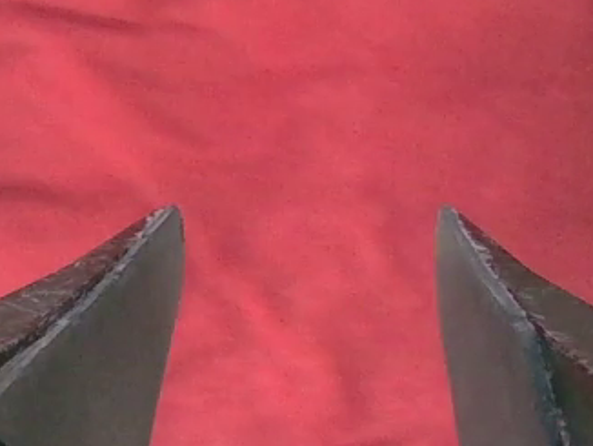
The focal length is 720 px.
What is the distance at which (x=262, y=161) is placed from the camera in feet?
0.83

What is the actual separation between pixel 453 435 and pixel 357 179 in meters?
0.10

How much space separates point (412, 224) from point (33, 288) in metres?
0.16

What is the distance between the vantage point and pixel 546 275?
0.759 feet

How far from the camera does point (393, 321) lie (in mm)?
253

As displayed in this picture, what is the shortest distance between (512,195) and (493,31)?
0.173 feet

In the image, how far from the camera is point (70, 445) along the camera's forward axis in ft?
0.30

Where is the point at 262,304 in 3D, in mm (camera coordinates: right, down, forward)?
(-12, 29, 268)

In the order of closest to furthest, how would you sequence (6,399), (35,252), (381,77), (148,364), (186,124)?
1. (6,399)
2. (148,364)
3. (381,77)
4. (186,124)
5. (35,252)

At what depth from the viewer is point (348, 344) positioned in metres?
0.26

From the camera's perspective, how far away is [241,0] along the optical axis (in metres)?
0.24

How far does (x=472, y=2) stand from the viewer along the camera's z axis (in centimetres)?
21.6

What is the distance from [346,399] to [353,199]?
7.5 centimetres

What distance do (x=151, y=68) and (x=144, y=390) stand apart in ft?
0.52

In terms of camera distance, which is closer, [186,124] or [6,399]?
[6,399]

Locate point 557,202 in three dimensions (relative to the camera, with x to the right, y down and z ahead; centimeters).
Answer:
(8.3, -0.6, 22.4)

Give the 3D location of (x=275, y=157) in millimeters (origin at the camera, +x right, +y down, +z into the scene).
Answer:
(-7, -23, 251)

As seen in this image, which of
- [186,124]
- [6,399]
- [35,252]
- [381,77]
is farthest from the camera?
[35,252]

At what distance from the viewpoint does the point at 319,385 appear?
0.27 meters

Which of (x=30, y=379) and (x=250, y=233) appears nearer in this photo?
(x=30, y=379)

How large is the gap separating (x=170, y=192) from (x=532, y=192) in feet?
0.42

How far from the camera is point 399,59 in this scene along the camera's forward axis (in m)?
0.23

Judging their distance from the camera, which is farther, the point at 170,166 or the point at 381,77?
the point at 170,166
